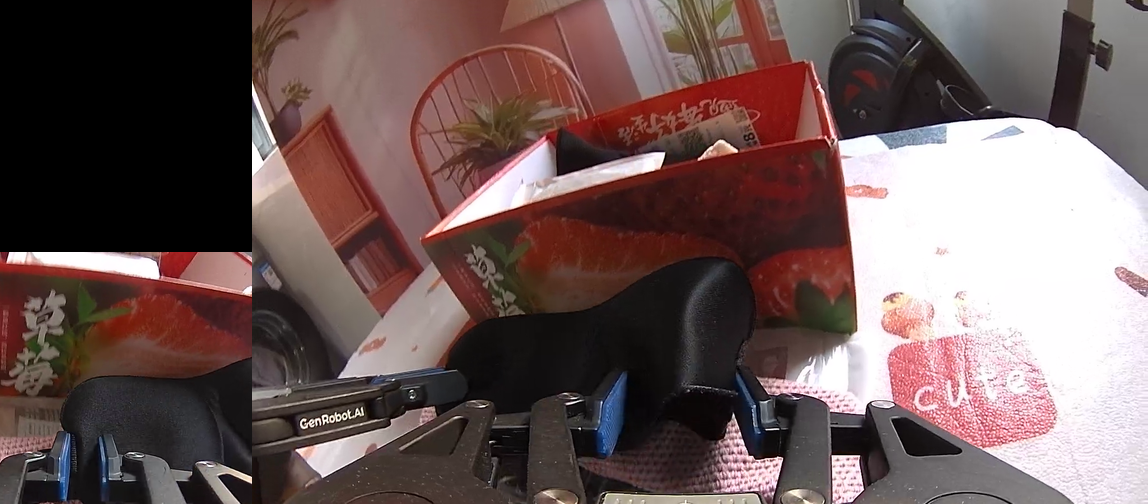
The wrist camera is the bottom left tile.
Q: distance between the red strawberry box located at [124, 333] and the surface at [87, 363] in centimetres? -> about 3.7 cm
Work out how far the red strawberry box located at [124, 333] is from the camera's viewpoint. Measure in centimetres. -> about 23.6 cm
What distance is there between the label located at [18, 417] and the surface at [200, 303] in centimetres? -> about 15.7 cm
